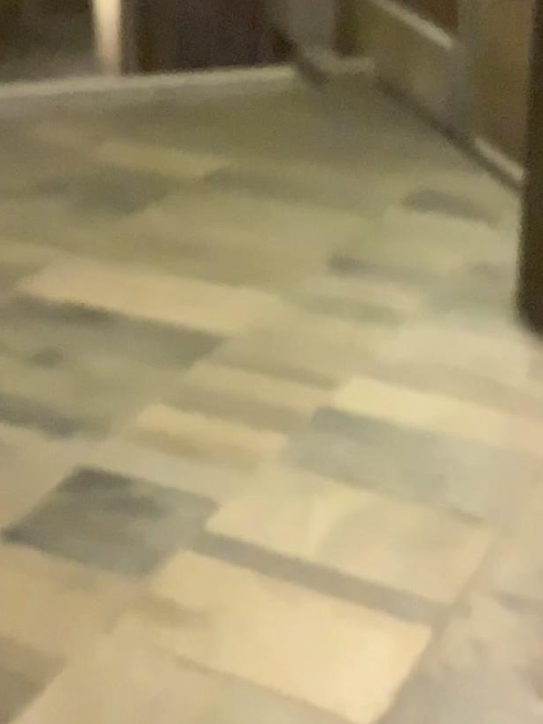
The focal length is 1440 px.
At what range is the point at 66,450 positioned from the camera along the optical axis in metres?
2.75

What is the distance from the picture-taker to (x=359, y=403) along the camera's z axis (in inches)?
115

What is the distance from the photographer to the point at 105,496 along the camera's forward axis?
260cm

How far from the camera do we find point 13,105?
15.9 feet

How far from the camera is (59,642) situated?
223 centimetres

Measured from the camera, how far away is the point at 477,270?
11.5ft

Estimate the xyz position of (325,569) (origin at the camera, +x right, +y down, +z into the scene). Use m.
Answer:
(0.09, 0.33, 2.40)

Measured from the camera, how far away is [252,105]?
4.81 meters

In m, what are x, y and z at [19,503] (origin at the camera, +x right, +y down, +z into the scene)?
(-0.44, 0.25, 2.58)

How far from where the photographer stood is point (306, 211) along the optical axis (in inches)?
153

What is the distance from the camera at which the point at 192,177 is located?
4145mm
